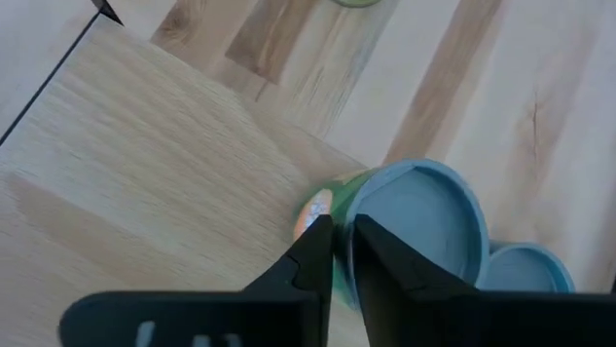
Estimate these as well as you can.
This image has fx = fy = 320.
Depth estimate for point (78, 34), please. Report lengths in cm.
13.2 centimeters

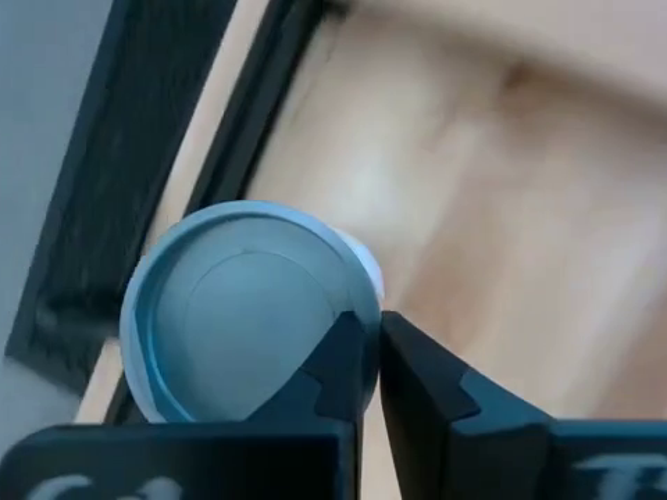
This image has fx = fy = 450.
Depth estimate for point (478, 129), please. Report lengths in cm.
21.4 centimeters

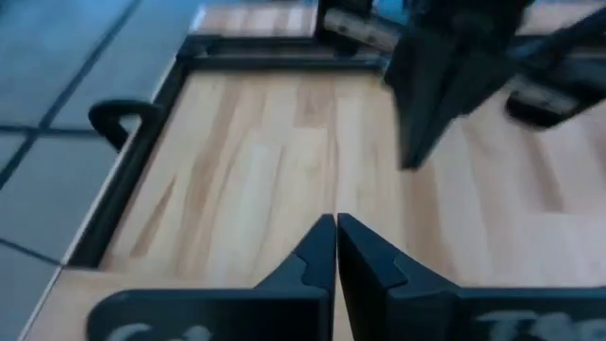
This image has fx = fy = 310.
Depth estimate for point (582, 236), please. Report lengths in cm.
29.1 centimeters

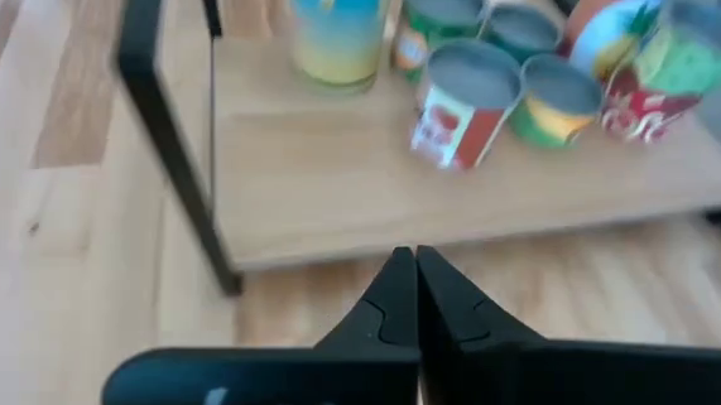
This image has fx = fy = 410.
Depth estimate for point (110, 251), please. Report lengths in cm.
26.9 centimeters

